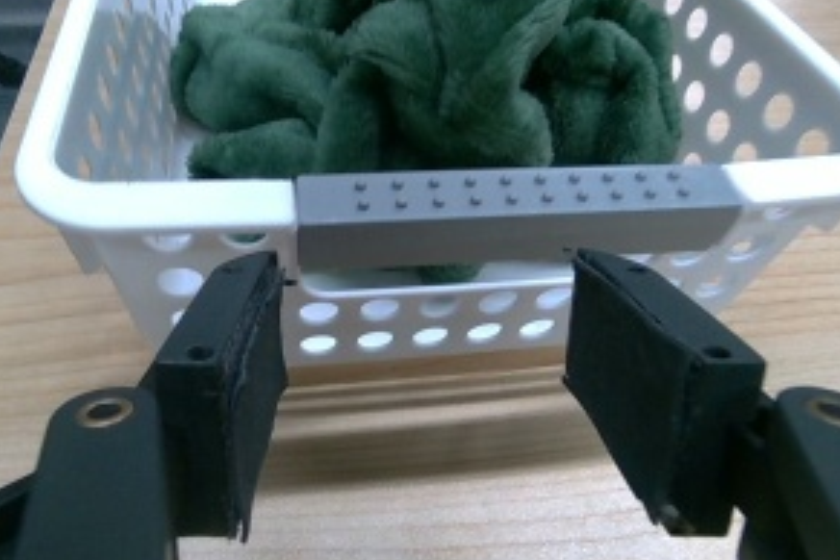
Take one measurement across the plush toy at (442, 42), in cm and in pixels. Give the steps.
Real size ~ 15.8 cm
Opposite edges: (175, 54), (669, 33)
Size in pixels = sqrt((669 - 175)**2 + (54 - 33)**2) = 494 px
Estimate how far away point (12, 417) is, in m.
0.158
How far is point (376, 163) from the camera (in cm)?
16.5
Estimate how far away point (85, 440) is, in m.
0.062
